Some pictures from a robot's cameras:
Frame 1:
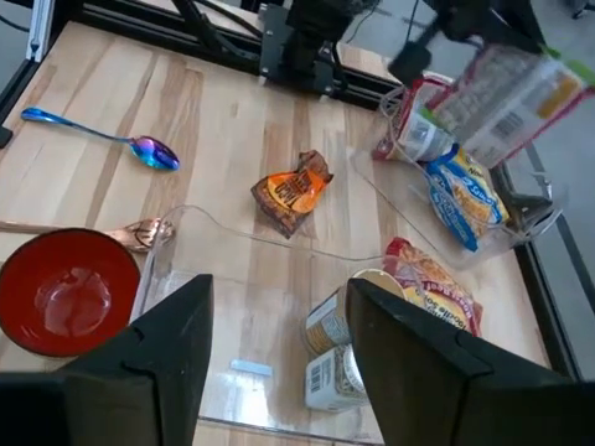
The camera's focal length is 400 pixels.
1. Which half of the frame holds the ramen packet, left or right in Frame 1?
Right.
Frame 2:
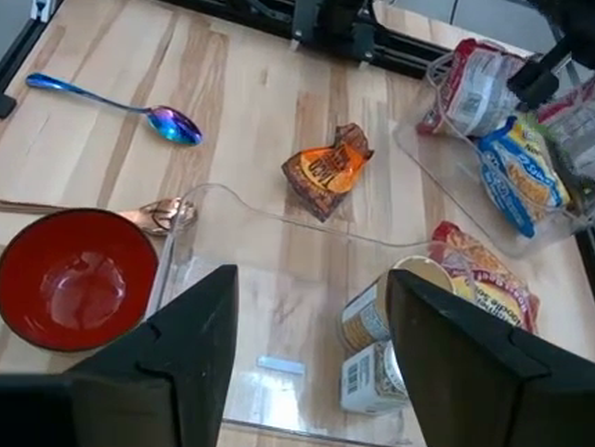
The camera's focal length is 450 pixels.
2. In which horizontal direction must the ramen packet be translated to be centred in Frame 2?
Left.
